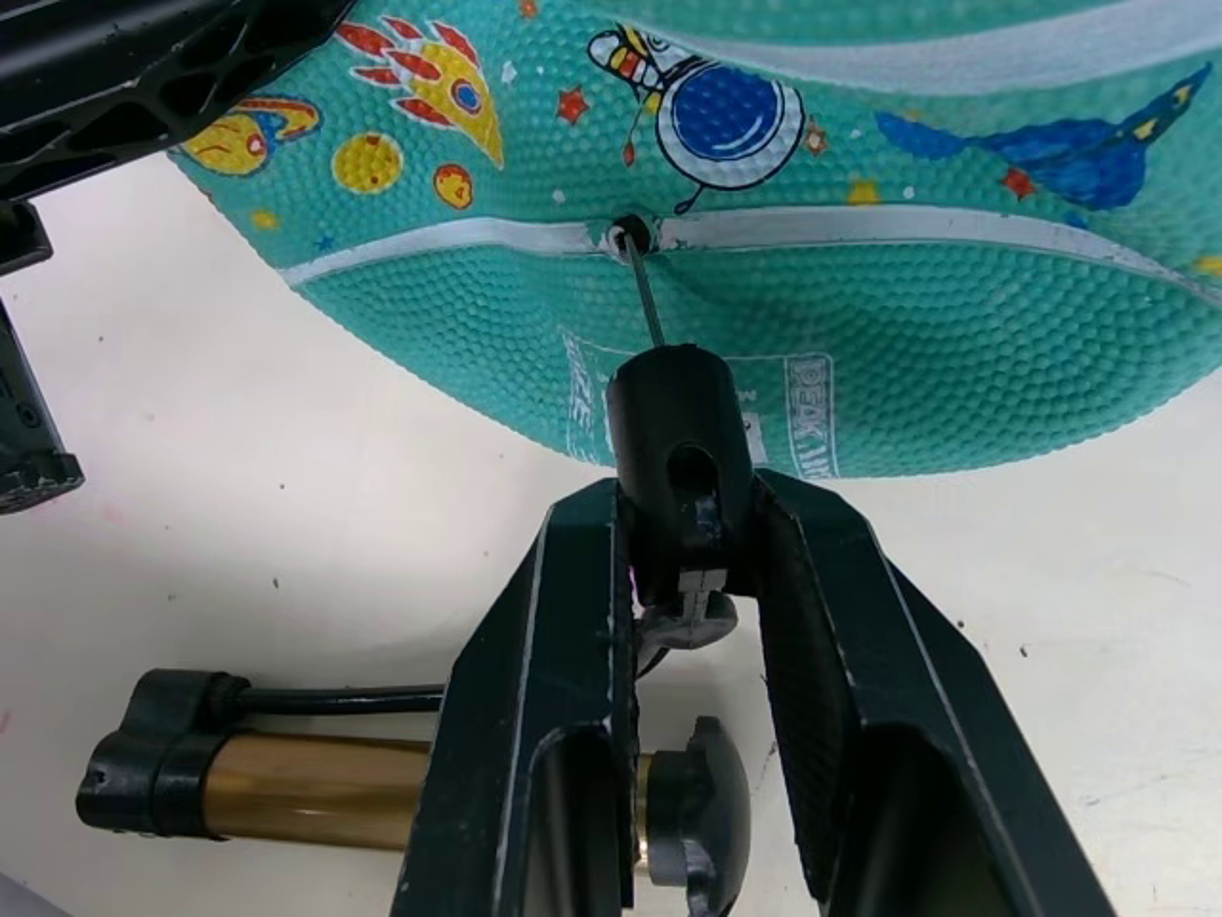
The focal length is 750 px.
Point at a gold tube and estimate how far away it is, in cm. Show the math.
Pixel: (333, 791)
Opposite edges: (311, 843), (319, 737)
Size in the image = √((319 - 311)² + (843 - 737)²) = 106 px
Real size ≈ 2.7 cm
Distance from the camera = focal length × real size / size in the image = 750 × 2.7 / 106 = 19.1 cm
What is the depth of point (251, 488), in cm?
24.0
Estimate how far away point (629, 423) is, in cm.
9.6
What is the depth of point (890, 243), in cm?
10.4
